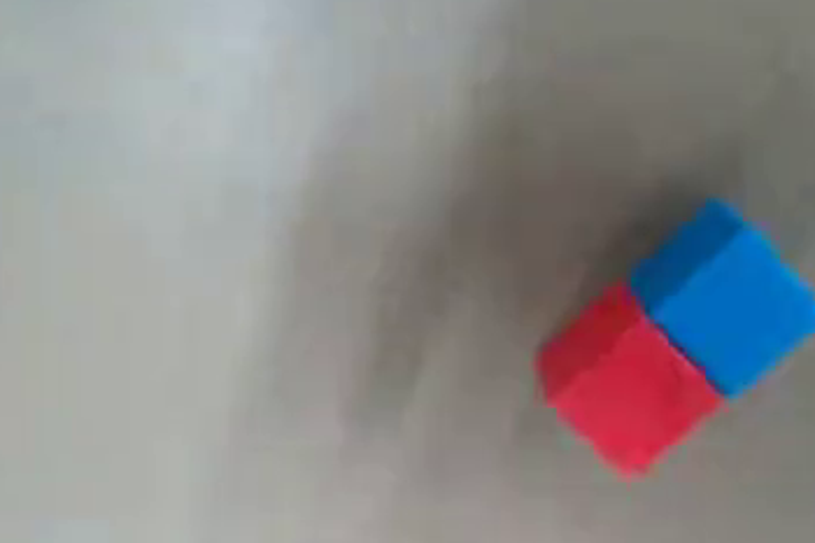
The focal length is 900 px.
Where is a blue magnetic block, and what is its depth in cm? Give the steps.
Position in the image: (732, 299)
Endpoints: (672, 240), (781, 358)
Apparent size = √((781 - 672)² + (358 - 240)²) = 161 px
Actual size ≈ 4.4 cm
Depth = focal length × actual size / apparent size = 900 × 4.4 / 161 = 24.6 cm
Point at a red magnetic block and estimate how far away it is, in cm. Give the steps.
Position in the image: (627, 378)
Endpoints: (571, 324), (673, 442)
Apparent size = √((673 - 571)² + (442 - 324)²) = 156 px
Actual size ≈ 4.5 cm
Depth = focal length × actual size / apparent size = 900 × 4.5 / 156 = 26.0 cm
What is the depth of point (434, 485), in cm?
29.0
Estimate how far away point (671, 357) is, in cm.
23.5
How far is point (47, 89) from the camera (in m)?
0.236
